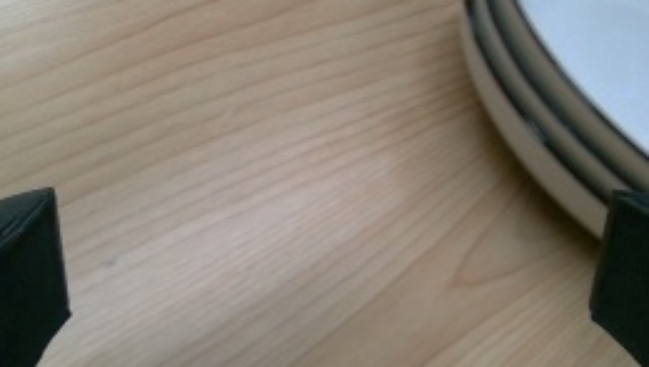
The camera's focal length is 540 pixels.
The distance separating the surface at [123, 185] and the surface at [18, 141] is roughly 3.1cm.
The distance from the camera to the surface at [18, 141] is 14.1cm.
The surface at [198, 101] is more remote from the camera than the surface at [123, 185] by 2.4cm.
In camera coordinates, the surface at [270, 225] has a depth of 15.2cm.
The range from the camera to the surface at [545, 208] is 18.7cm.
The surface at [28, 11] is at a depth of 16.7cm.
